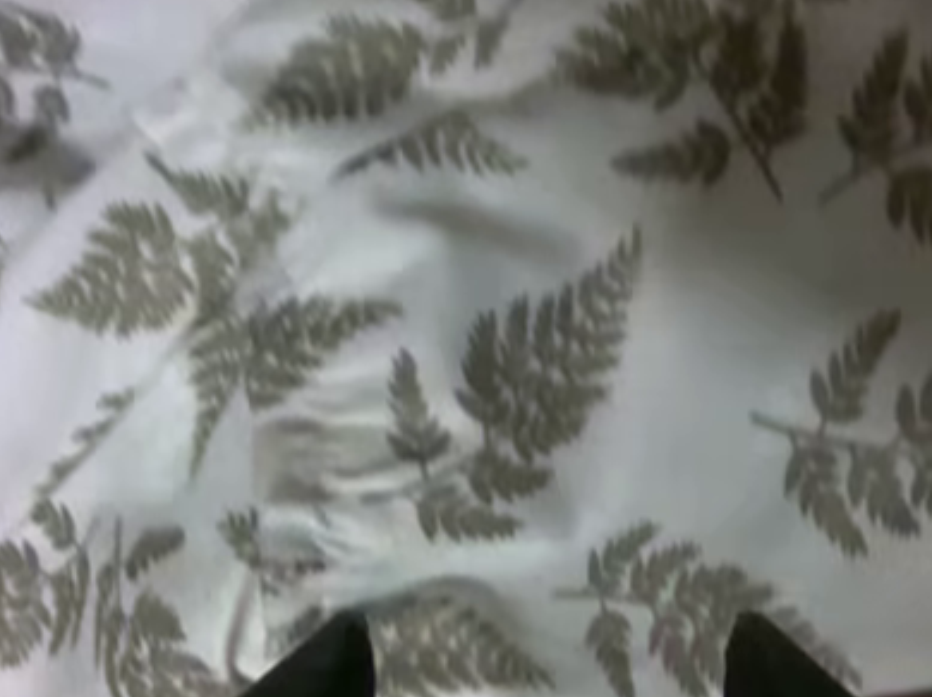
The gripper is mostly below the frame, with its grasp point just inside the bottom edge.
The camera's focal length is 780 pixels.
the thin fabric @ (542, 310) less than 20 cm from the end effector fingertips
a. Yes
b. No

a.

